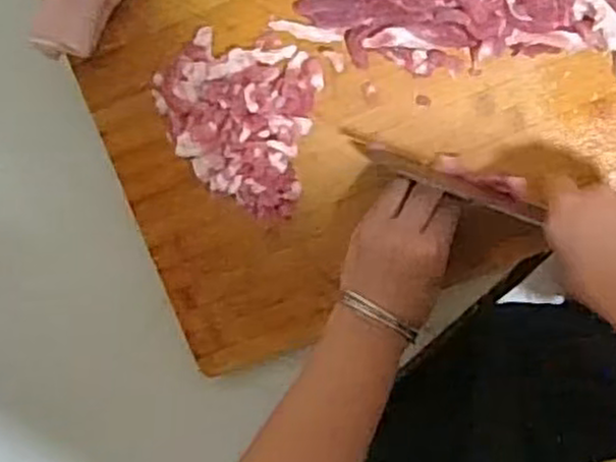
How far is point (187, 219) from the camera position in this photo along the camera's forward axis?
0.58 metres

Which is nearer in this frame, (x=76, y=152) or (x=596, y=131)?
(x=596, y=131)

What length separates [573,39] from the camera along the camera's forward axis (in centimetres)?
50.6

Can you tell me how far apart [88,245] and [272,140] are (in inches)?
7.83

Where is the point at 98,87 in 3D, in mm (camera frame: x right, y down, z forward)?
(-154, -109, 566)

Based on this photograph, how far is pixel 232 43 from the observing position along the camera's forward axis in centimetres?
55.4

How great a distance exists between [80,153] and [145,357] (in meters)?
0.17

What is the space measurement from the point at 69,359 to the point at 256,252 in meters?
0.19

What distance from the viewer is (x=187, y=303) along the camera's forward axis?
1.949ft

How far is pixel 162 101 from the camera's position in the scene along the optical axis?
21.63 inches

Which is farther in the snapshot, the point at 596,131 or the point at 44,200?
the point at 44,200

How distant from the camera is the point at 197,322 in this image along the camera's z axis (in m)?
0.59

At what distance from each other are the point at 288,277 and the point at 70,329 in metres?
0.20

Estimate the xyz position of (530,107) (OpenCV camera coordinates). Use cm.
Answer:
(16.7, -9.3, 54.0)

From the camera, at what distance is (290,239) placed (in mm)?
579

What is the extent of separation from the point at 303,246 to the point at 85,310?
199 mm

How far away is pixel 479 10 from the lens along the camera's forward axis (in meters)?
0.49

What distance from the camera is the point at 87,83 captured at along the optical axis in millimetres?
566

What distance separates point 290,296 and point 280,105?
0.15 metres

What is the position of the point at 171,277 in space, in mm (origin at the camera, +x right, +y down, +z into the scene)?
(-102, 33, 595)
